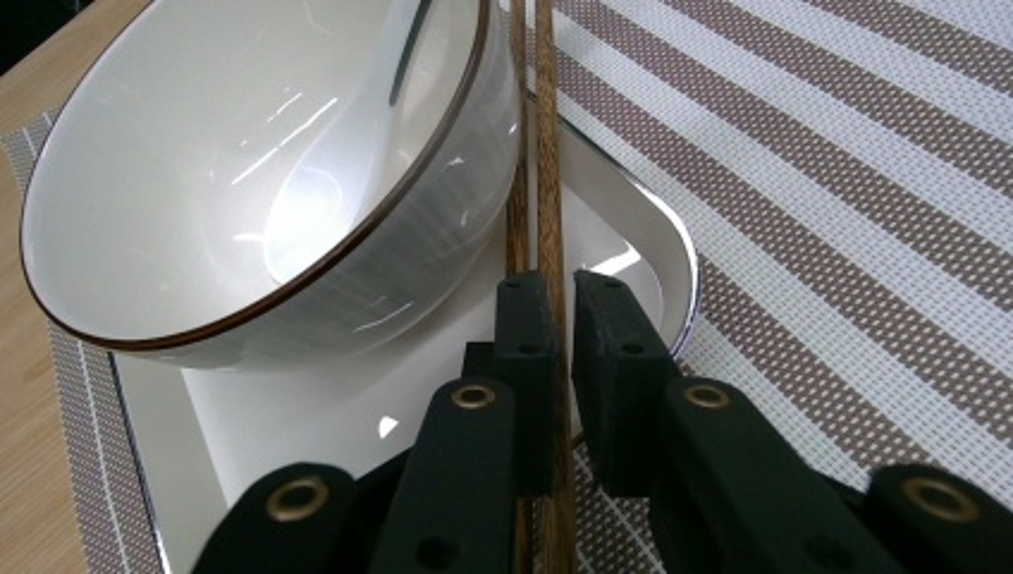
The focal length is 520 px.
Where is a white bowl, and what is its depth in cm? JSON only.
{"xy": [244, 240], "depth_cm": 14.7}
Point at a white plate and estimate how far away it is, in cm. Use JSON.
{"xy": [335, 412], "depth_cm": 15.0}
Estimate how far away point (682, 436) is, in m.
0.065
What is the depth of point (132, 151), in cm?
13.4
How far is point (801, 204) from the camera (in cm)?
13.2
